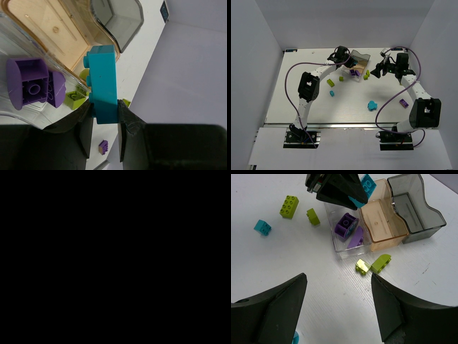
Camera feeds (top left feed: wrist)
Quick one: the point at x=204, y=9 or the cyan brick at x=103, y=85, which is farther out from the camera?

It would be the point at x=204, y=9.

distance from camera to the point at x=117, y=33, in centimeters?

Roughly 26.3 cm from the viewpoint.

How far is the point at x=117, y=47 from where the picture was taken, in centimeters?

I'd say 22.5 cm.

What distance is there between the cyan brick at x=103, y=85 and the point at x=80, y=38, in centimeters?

Roughly 15.8 cm in a straight line.

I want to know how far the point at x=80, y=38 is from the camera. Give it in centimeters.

Around 23.9 cm.

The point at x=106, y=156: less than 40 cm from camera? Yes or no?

No

